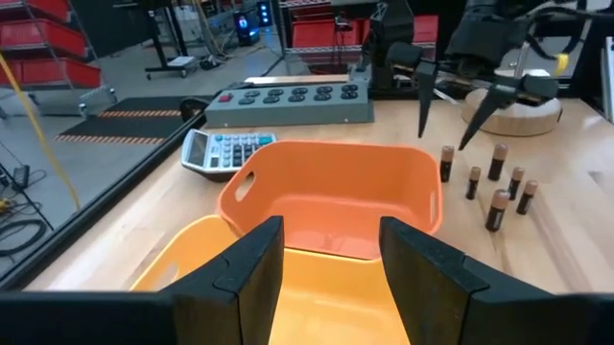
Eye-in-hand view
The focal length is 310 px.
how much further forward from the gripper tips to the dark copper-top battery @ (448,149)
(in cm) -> 28.7 cm
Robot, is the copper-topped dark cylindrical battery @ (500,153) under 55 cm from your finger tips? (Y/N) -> Y
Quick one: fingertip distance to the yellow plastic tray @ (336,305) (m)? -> 0.200 m
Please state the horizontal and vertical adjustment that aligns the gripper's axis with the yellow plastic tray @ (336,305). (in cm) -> right: 1.4 cm, then down: 15.2 cm
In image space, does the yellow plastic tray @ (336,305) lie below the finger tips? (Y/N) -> Y
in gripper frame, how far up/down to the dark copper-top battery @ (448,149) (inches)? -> down: 1.8 in
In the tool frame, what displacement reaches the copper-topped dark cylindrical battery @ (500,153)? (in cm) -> right: 23.3 cm, then down: 5.2 cm, then forward: 28.5 cm
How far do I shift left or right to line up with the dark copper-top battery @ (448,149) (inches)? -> right: 6.5 in
